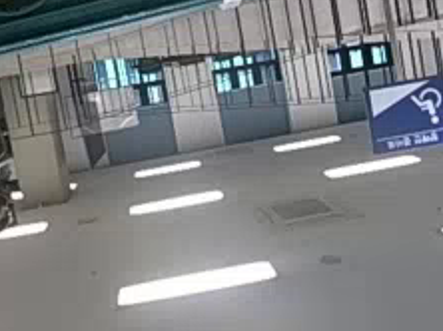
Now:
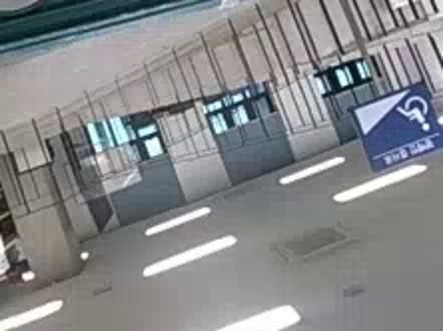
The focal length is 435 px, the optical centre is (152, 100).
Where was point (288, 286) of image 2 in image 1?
[268, 245]
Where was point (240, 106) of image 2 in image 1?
[249, 69]
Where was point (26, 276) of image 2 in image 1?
[15, 195]
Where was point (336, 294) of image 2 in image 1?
[313, 260]
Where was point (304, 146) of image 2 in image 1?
[302, 119]
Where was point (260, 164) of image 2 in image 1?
[257, 129]
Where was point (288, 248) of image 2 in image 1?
[273, 211]
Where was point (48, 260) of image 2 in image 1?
[39, 184]
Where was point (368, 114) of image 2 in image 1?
[381, 97]
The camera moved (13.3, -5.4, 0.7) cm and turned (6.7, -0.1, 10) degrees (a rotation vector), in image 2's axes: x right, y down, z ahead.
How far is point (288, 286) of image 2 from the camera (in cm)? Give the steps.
Match in image 1: (268, 245)
Lens distortion: small
With the camera's turn undone = (268, 245) rotated by (-6.7, 0.1, -10) degrees = (303, 280)
Parallax in x = 303 − 288 = 15 px
Pixels from centre = 303 − 152 = 151 px
Depth = (focal length × move right − pixels from centre × move ahead) / parallax = (435 × 13.3 − 151 × 0.7) / 15 = (5785.5 − 105.7) / 15 = 5679.8 / 15 = 378.7 cm
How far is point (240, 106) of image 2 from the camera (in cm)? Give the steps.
Match in image 1: (249, 69)
Lens distortion: small
With the camera's turn undone = (249, 69) rotated by (-6.7, 0.1, -10) degrees = (247, 103)
Parallax in x = 247 − 240 = 7 px, too small to triangulate
Depth ≈ 829.9 cm
